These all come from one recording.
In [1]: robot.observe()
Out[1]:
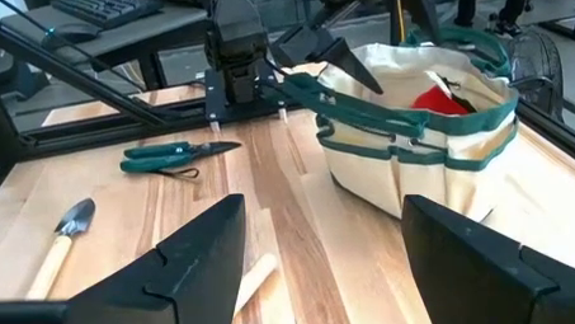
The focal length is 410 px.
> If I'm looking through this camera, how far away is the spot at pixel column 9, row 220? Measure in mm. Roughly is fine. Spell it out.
five hundred twelve millimetres
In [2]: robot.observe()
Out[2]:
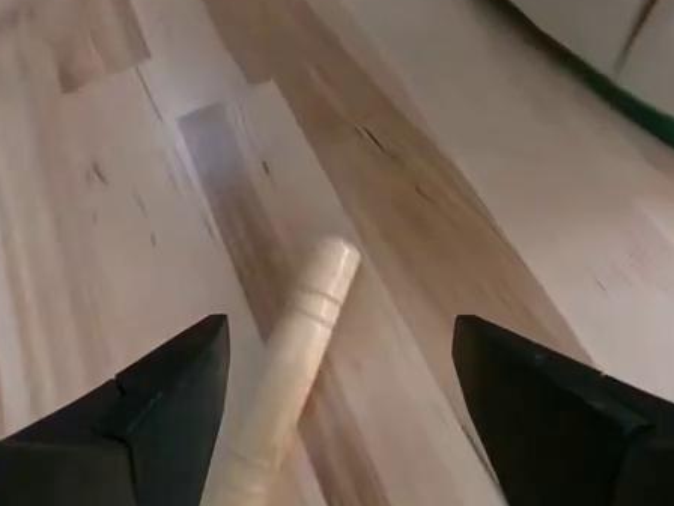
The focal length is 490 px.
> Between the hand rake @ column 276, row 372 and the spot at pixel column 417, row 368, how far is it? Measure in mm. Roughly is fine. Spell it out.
forty-four millimetres
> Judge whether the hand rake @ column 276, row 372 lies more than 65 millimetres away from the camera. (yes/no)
yes
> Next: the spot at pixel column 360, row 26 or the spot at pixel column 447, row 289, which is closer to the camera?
the spot at pixel column 447, row 289
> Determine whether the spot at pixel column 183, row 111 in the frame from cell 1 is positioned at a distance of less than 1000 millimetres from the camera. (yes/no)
yes
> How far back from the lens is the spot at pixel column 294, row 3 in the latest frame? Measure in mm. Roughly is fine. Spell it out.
two hundred twenty millimetres
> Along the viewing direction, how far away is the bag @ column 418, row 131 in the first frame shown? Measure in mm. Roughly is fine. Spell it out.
three hundred twenty-eight millimetres
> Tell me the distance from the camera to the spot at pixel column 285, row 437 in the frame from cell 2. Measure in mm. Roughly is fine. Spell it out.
one hundred thirty-nine millimetres
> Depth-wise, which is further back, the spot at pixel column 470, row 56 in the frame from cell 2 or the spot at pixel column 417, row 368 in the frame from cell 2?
the spot at pixel column 470, row 56 in the frame from cell 2
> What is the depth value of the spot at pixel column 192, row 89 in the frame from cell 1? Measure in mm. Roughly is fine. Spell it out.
seven hundred sixty-four millimetres
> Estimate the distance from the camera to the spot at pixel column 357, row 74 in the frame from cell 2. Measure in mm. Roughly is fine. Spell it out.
two hundred one millimetres
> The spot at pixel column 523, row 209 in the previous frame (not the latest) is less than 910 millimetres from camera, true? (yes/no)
yes
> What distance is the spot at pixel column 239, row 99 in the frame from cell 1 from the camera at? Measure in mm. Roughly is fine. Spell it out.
six hundred fifty-three millimetres
